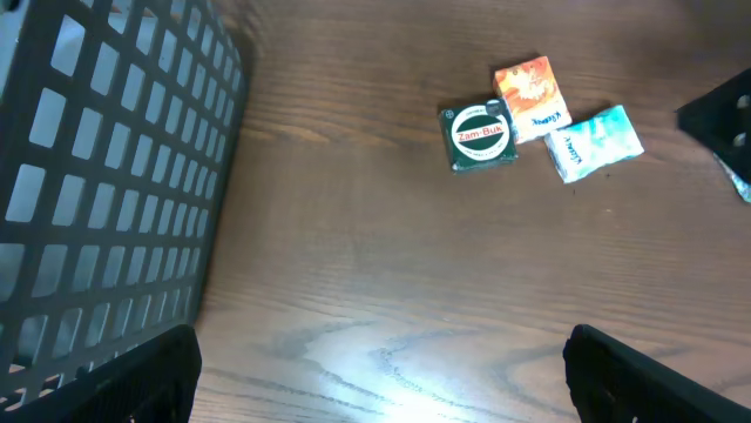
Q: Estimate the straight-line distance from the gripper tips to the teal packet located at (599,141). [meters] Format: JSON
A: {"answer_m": 0.346}
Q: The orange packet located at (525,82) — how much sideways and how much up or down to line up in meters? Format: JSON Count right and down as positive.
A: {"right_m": 0.143, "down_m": -0.022}
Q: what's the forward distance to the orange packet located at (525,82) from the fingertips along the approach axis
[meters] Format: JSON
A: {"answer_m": 0.319}
